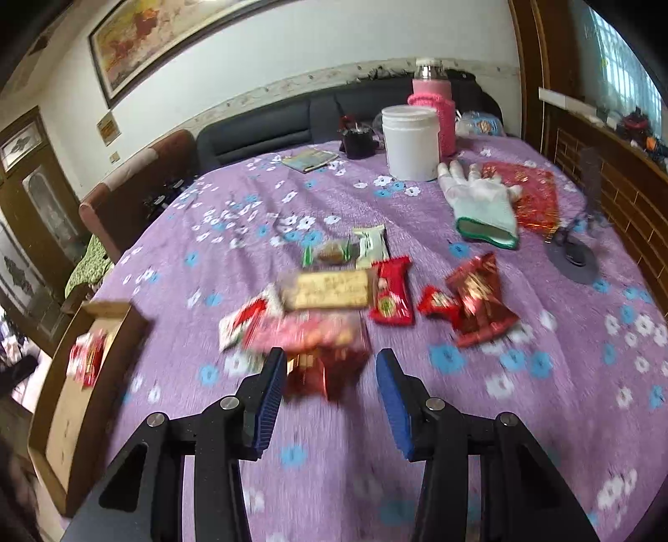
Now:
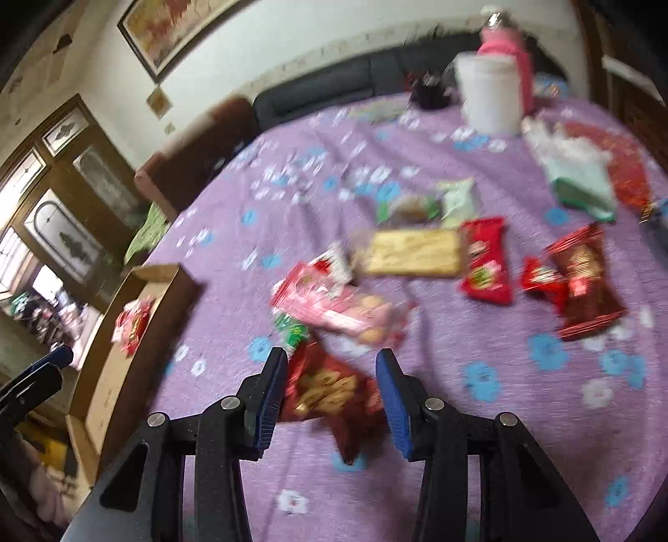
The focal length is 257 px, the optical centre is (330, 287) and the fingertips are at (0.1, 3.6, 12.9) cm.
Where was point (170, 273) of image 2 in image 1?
[119, 309]
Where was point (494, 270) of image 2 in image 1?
[397, 299]
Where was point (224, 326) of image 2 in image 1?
[174, 357]
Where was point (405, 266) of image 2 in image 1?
[324, 301]
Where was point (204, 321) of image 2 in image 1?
[156, 354]
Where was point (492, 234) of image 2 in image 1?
[396, 271]
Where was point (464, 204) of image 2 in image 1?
[374, 247]
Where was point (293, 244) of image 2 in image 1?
[231, 284]
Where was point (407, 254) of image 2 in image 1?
[326, 291]
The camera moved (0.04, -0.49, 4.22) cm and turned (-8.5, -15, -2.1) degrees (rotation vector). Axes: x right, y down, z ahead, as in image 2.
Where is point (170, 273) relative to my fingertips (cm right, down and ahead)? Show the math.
In image 1: (119, 309)
Lens distortion: too large to triangulate
Depth: about 28.8 cm
Right of the camera: about -20.9 cm
Down from the camera: about -1.9 cm
From the fingertips = (right, down, depth) - fingertips = (-20.9, -1.9, 28.8) - (0.1, 3.6, 12.9) = (-21.0, -5.5, 15.9) cm
Between the fingers? no
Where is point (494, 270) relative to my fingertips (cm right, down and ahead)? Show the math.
In image 1: (397, 299)
Lens distortion: too large to triangulate
Depth: about 13.6 cm
Right of the camera: about 10.2 cm
Down from the camera: about -1.1 cm
From the fingertips = (right, down, depth) - fingertips = (10.2, -1.1, 13.6) - (0.1, 3.6, 12.9) = (10.1, -4.7, 0.7) cm
Between the fingers? no
